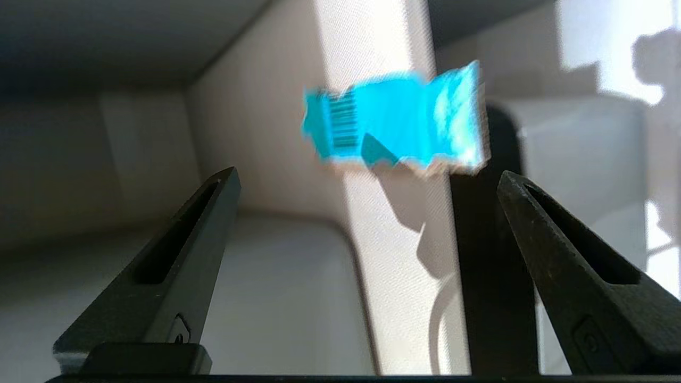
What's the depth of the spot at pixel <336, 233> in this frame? From the viewpoint of this photo, the spot at pixel <336, 233> is 27 cm away.
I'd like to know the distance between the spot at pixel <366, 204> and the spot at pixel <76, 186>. The distance from the spot at pixel <366, 204> to the spot at pixel <76, 186> is 41 cm.
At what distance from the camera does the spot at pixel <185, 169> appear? From where the picture was taken, the spot at pixel <185, 169> is about 51 cm away.
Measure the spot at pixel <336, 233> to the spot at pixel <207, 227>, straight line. The distance from the spot at pixel <336, 233> to the spot at pixel <207, 227> is 18 cm.
